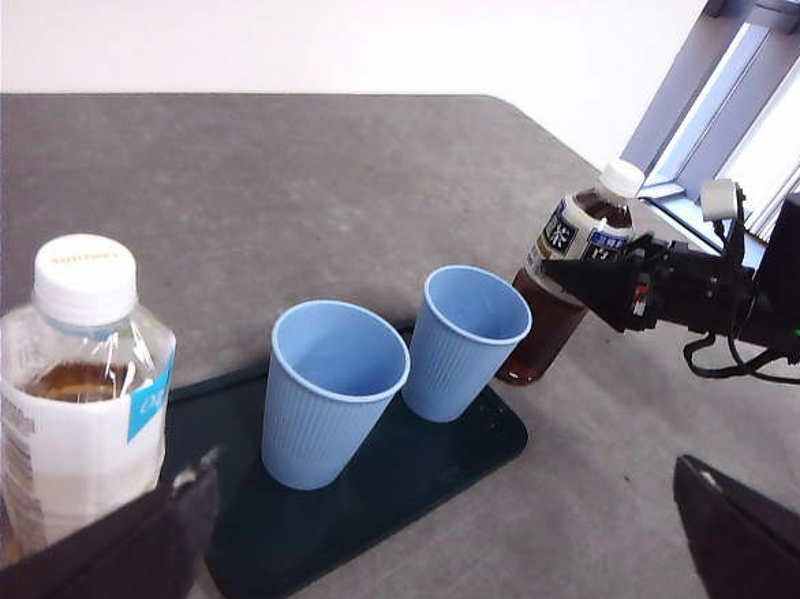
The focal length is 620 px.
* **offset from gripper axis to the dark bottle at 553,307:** right 9 centimetres / down 9 centimetres
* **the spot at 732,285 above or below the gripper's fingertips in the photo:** above
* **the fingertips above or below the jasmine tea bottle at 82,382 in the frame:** below
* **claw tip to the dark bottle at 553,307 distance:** 40 centimetres
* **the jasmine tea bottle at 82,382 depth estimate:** 22 centimetres
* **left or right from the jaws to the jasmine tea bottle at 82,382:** left
